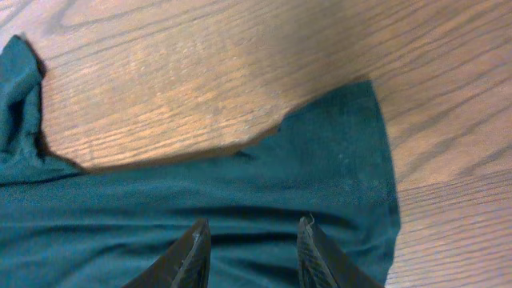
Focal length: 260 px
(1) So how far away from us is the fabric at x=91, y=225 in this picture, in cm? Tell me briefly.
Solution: 25.5 cm or so.
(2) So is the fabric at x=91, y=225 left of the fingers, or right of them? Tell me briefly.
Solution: Left, judging by the image.
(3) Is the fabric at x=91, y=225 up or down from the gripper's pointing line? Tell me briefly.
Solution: You'd move down.
